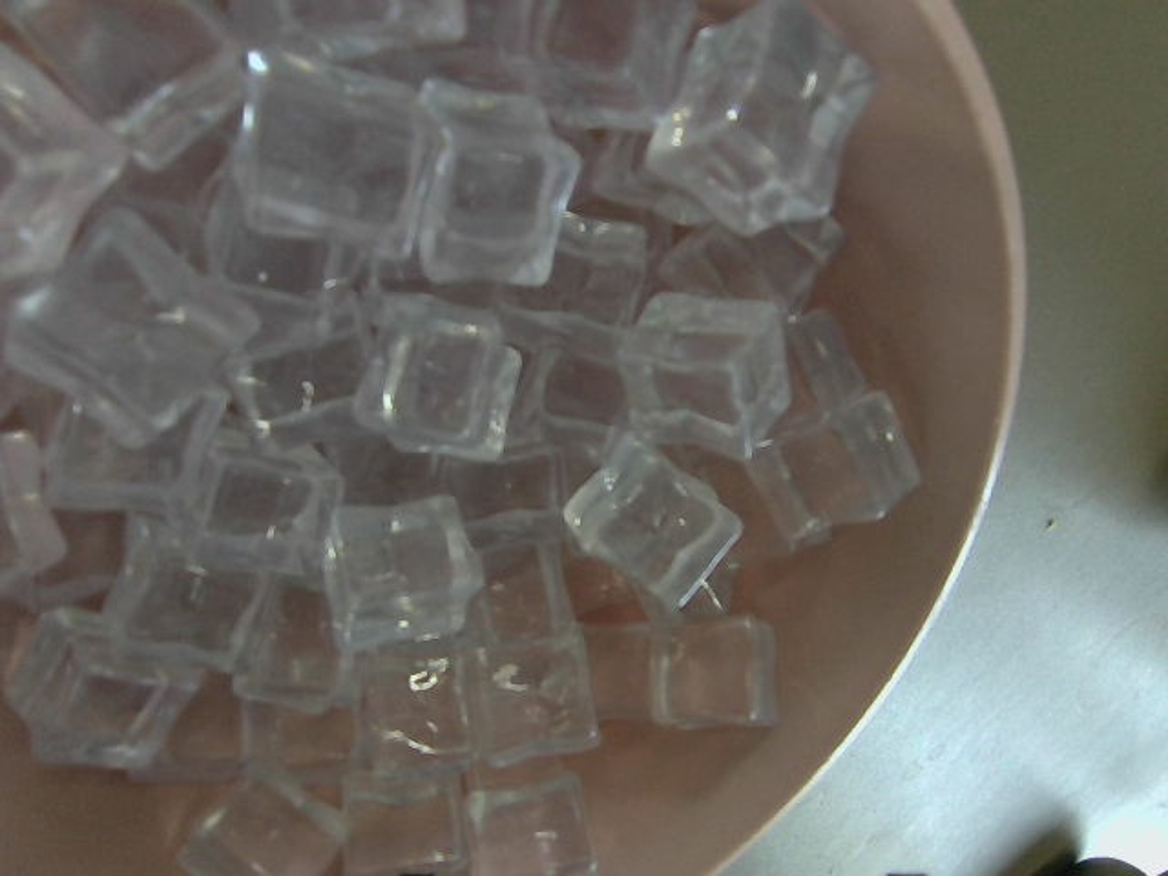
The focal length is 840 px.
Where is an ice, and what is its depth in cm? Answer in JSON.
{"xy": [772, 95], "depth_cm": 12.2}
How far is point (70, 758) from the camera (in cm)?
14.9
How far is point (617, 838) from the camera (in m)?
0.186
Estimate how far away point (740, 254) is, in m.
0.155
